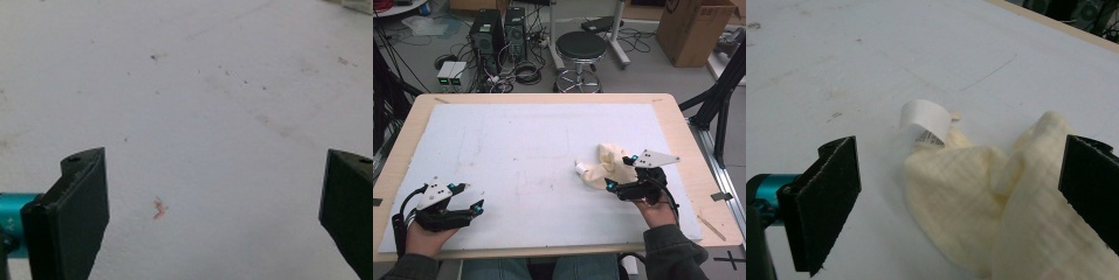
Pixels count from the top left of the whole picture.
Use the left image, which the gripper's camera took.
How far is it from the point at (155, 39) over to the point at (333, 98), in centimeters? roughly 14.9 cm
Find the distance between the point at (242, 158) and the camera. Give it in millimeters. roughly 194 mm
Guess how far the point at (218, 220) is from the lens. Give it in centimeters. roughly 16.5 cm
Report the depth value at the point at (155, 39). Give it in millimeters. roughly 287 mm
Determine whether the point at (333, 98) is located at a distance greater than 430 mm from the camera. no
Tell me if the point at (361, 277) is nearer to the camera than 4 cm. no
